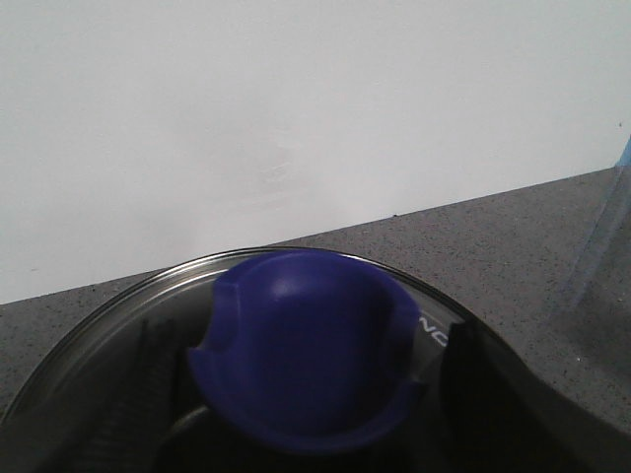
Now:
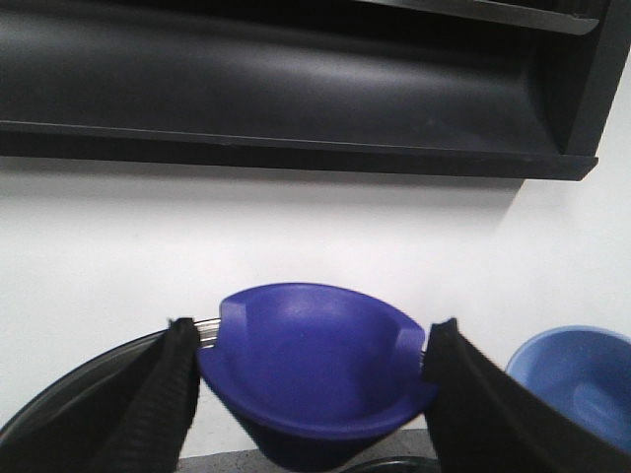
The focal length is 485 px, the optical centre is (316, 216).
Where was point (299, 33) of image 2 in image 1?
out of view
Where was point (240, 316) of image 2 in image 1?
moved
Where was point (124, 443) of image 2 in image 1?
on the gripper
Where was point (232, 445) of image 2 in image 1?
[71, 282]
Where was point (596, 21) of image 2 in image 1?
out of view
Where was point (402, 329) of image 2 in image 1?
moved
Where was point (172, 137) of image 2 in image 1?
out of view
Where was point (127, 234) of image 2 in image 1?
out of view
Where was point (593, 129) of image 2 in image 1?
out of view
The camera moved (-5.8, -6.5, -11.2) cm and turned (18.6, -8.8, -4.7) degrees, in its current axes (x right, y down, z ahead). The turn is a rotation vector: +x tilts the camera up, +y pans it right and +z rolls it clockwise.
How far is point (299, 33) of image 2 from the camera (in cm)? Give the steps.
Same point in image 1: out of view, so can't triangulate
Depth ≈ 36.1 cm
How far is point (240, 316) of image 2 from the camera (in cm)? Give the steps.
Same point in image 1: it moved, so can't triangulate
Depth ≈ 13.4 cm
